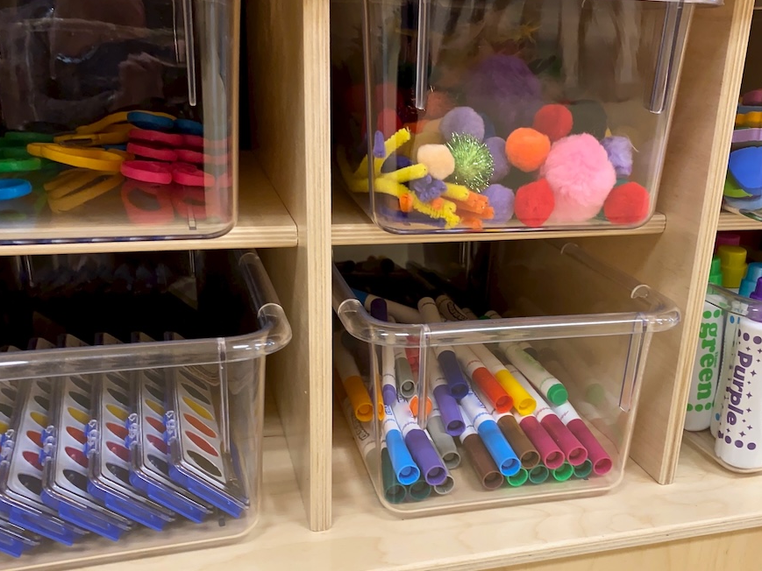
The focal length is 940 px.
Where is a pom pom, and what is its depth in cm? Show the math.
Position in the image: (578, 177)
Endpoints: (576, 221), (579, 135)
Apparent span = sqrt((579 - 576)^2 + (221 - 135)^2) = 86 px
True span: about 5.3 cm
Depth = focal length * true span / apparent span = 940 * 5.3 / 86 = 57.9 cm
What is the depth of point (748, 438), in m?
0.678
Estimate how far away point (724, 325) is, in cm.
70.3
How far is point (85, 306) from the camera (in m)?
0.750
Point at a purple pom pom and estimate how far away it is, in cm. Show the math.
Position in the image: (502, 89)
Endpoints: (474, 67), (534, 110)
Apparent span = sqrt((534 - 474)^2 + (110 - 67)^2) = 74 px
True span: about 4.5 cm
Depth = focal length * true span / apparent span = 940 * 4.5 / 74 = 57.2 cm
